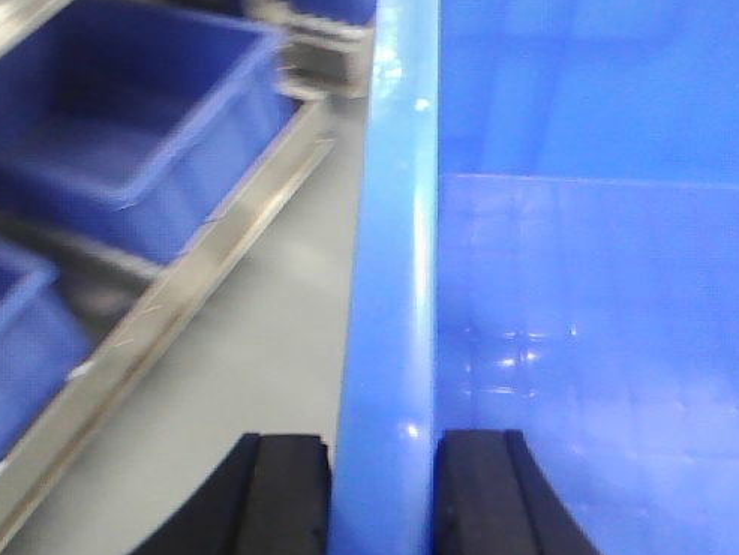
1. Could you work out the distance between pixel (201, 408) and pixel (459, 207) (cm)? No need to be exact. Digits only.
85
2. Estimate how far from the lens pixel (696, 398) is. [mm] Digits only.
279
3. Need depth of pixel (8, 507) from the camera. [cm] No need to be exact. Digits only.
94
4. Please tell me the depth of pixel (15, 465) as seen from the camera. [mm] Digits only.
917
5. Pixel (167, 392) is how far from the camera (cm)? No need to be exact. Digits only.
112
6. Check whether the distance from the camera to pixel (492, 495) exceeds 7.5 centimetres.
Yes
